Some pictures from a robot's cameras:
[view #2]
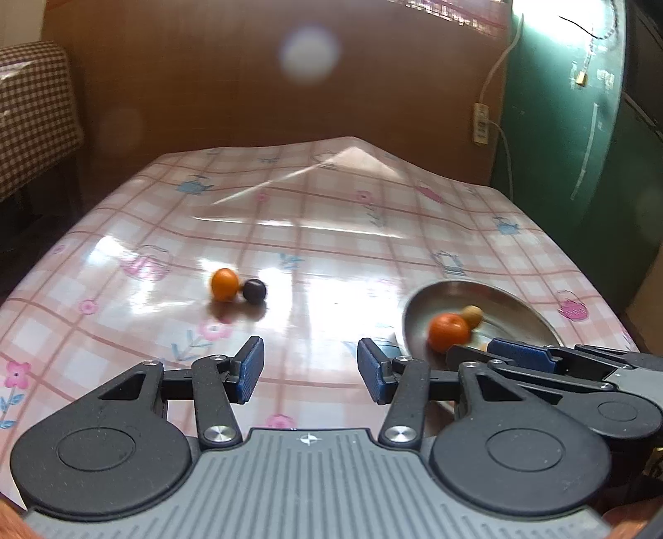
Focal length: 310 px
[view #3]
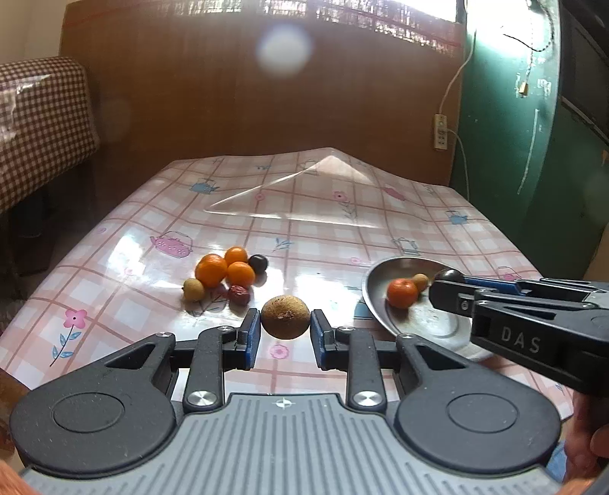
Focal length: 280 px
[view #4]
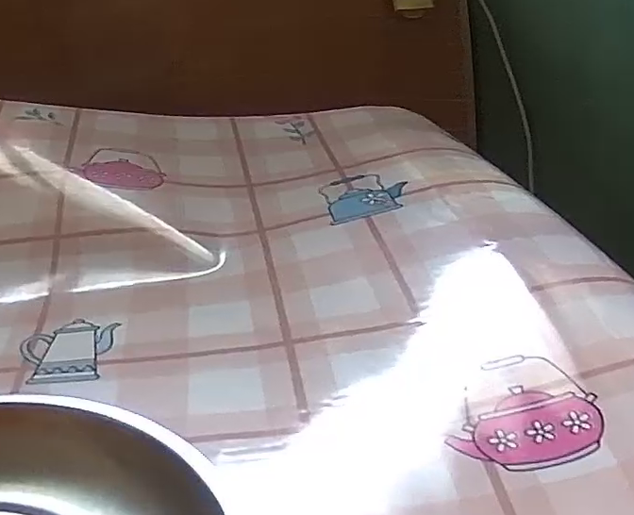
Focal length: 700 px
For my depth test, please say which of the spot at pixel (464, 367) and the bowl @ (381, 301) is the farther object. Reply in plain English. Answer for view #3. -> The bowl @ (381, 301) is the farther one.
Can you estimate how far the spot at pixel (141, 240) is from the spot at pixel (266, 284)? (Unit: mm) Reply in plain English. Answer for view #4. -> Best guess: 85mm.
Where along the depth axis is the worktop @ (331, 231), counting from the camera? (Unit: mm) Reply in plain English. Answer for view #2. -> About 379mm.
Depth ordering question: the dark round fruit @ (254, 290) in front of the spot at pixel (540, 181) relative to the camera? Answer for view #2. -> Yes
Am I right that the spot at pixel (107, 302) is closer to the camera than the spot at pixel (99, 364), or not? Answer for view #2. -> No
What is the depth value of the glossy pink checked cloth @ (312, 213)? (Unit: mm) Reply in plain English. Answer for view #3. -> About 485mm from the camera.
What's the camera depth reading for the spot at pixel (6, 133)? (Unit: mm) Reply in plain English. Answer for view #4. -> 456mm.
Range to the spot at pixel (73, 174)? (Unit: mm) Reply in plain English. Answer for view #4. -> It's 428mm away.
